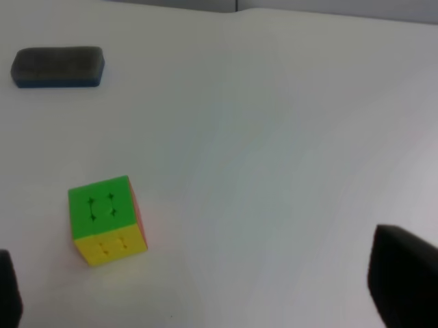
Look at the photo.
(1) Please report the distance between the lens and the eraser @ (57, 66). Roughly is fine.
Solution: about 0.54 m
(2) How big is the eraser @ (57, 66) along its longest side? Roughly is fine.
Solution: about 0.12 m
